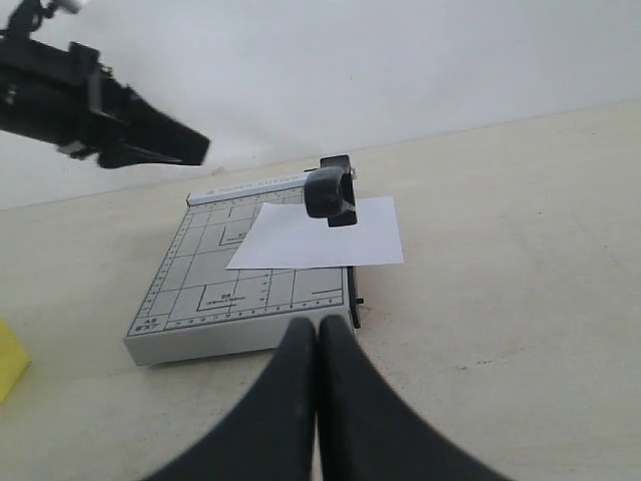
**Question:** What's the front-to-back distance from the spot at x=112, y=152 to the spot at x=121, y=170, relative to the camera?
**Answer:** about 366mm

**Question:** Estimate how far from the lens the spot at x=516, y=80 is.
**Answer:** about 627mm

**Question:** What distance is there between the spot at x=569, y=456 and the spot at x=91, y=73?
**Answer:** about 377mm

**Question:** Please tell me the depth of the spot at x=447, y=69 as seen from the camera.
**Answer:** about 622mm

